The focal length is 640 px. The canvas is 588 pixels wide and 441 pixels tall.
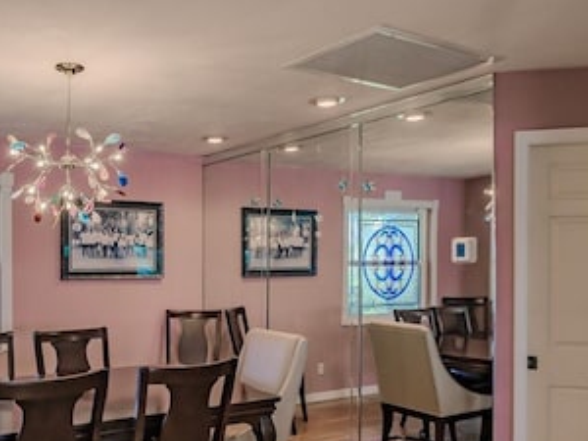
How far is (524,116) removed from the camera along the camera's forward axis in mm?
3481

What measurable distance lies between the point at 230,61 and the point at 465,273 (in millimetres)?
1759

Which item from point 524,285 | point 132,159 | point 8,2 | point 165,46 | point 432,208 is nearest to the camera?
point 8,2

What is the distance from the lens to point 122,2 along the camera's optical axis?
2.32 meters

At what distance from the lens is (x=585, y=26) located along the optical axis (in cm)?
287

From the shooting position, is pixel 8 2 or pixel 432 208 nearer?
pixel 8 2

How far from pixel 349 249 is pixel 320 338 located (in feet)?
2.60

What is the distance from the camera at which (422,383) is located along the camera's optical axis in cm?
409

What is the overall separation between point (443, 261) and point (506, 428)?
3.30 feet

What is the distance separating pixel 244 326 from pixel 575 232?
107 inches

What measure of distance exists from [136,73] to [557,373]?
2558mm

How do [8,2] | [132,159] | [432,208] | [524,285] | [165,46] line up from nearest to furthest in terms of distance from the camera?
[8,2] < [165,46] < [524,285] < [432,208] < [132,159]

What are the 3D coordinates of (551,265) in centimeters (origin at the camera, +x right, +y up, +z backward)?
(124, -24, -344)

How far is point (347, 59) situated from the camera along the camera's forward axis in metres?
3.11

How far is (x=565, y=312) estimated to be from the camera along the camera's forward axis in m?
3.42

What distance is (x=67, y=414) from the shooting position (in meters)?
2.29

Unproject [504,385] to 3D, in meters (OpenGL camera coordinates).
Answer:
(1.04, -0.84, -3.40)

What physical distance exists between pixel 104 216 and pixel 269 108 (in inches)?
69.9

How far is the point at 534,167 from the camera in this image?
3.46 meters

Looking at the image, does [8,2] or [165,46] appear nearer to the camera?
[8,2]

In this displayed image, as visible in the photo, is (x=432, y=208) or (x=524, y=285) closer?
(x=524, y=285)

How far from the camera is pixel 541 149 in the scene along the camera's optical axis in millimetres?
3473

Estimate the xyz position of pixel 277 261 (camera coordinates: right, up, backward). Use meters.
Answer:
(-0.15, -0.34, -5.16)
